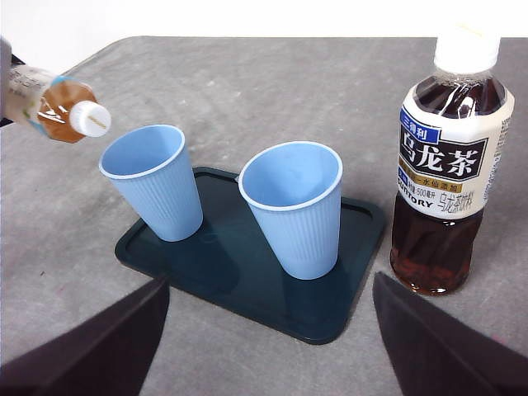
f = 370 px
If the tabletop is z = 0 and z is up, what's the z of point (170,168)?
Approx. 10.0 cm.
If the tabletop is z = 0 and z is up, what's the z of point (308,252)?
Approx. 4.9 cm.
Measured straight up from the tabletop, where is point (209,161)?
Approx. 0.0 cm.
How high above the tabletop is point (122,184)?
Approx. 9.8 cm.
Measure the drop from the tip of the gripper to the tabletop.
Approx. 19.4 cm.
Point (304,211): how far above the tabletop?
Approx. 10.2 cm.
